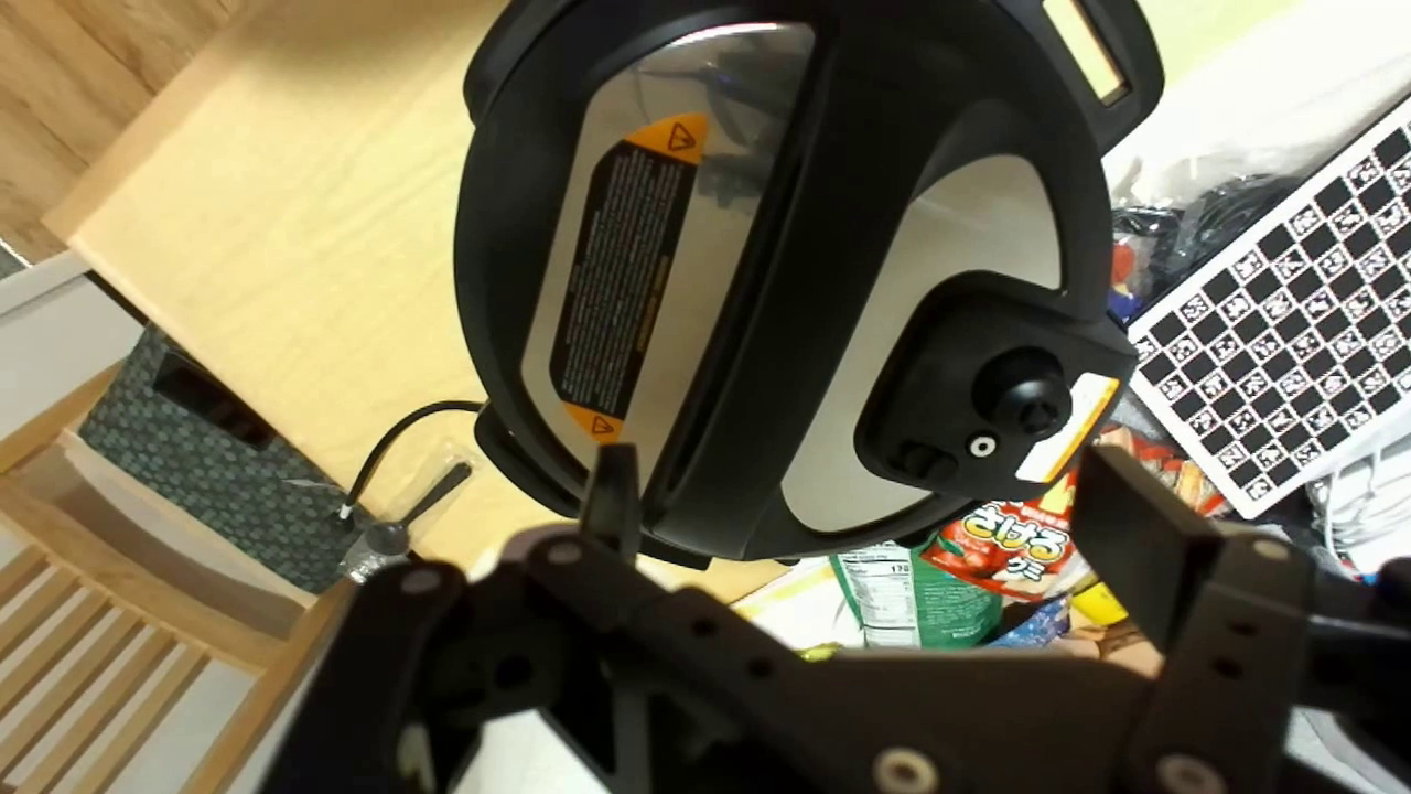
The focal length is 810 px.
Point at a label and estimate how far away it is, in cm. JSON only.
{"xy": [644, 172], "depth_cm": 28.4}
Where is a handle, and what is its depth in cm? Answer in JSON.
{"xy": [1115, 34], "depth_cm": 29.3}
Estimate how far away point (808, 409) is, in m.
0.273
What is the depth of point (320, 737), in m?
0.082
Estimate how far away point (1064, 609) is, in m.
0.669
